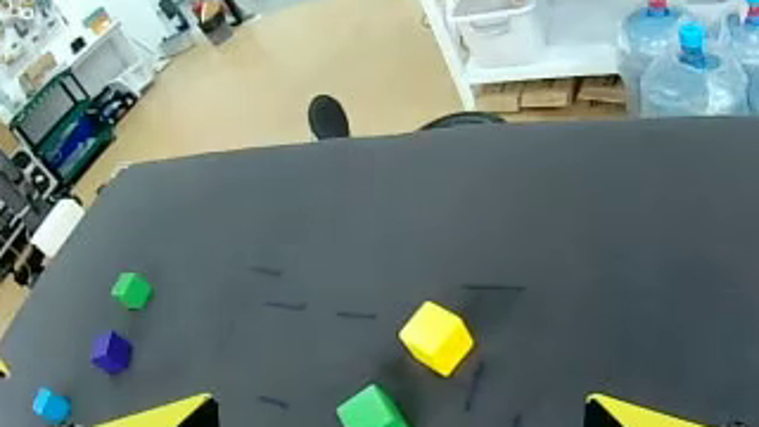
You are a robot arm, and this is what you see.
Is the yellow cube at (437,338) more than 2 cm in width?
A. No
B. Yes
B
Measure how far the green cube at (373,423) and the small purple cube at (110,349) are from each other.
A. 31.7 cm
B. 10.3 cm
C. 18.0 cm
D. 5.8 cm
A
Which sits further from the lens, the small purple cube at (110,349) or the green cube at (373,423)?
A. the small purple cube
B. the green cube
A
